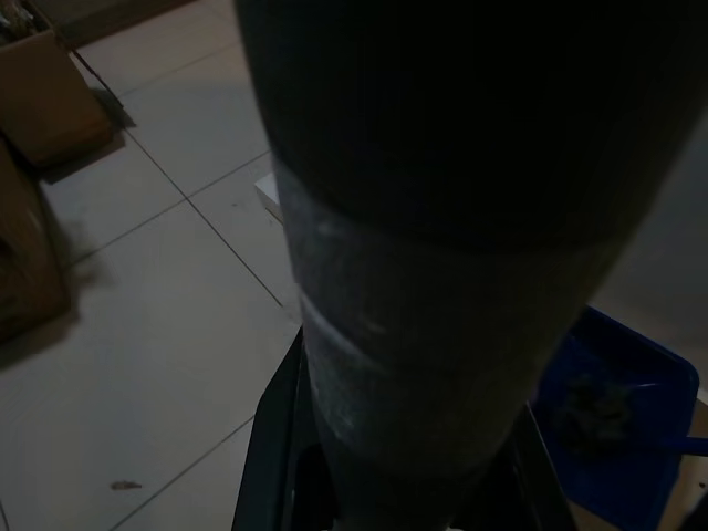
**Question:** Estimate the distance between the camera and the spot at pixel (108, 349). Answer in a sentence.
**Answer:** The image puts the spot at pixel (108, 349) at a depth of 33.4 inches.

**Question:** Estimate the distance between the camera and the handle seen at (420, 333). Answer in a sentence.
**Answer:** The image puts the handle seen at (420, 333) at a depth of 1.9 inches.

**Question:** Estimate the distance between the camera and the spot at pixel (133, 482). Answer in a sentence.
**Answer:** The image puts the spot at pixel (133, 482) at a depth of 28.7 inches.

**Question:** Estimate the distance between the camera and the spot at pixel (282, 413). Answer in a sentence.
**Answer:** The image puts the spot at pixel (282, 413) at a depth of 2.7 inches.

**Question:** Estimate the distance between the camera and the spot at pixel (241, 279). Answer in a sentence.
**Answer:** The image puts the spot at pixel (241, 279) at a depth of 36.4 inches.

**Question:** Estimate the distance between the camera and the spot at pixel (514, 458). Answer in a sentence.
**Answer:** The image puts the spot at pixel (514, 458) at a depth of 2.6 inches.

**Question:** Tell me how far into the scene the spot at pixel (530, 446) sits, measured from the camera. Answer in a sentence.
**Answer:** The scene depth at the spot at pixel (530, 446) is 2.7 inches.

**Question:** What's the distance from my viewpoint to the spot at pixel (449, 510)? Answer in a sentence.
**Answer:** From where the picture was taken, the spot at pixel (449, 510) is about 2.6 inches away.

